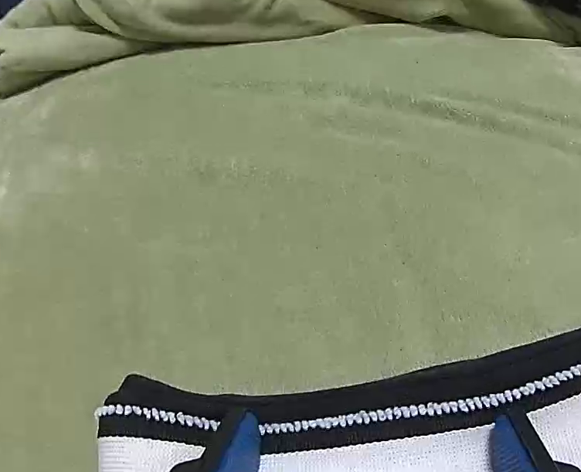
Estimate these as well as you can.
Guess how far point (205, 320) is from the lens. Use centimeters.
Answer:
Approximately 18.6 centimeters.
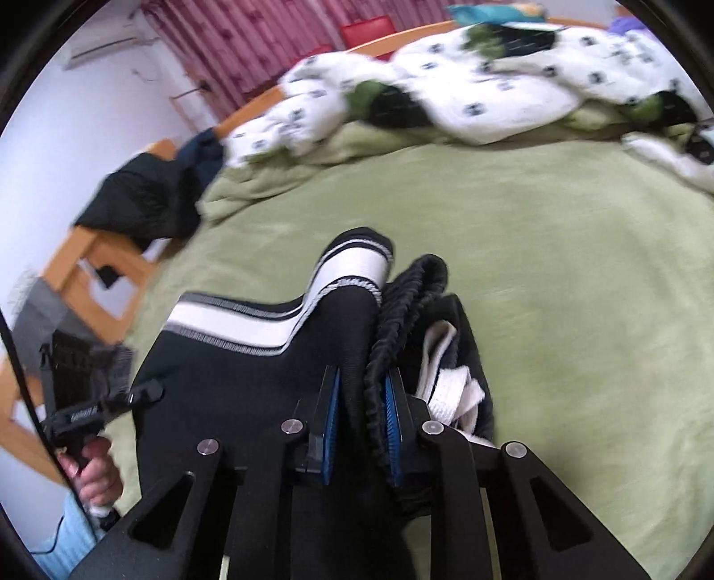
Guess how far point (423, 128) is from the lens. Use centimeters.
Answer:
Approximately 45.7 centimeters.
